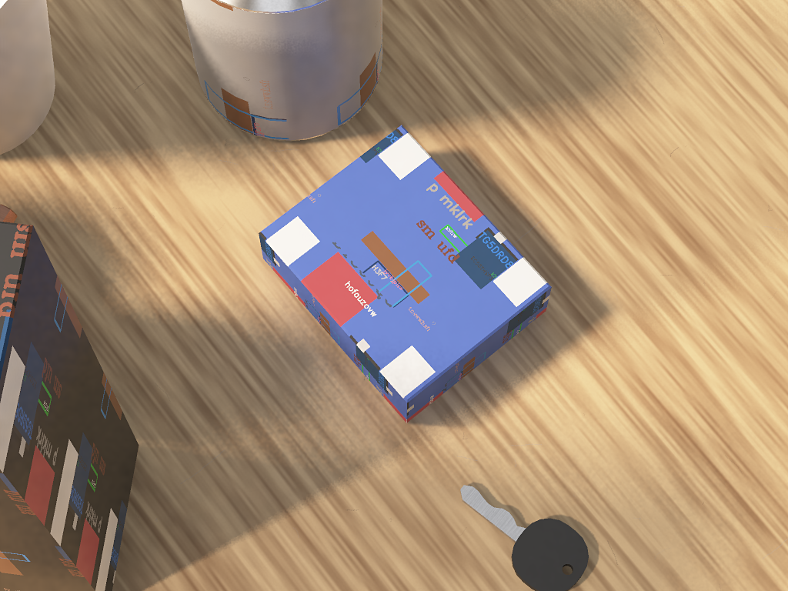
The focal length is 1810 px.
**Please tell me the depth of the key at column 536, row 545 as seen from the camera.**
652 millimeters

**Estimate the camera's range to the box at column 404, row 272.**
663 millimeters

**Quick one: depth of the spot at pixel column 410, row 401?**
648 millimeters

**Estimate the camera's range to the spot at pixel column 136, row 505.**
660 millimeters

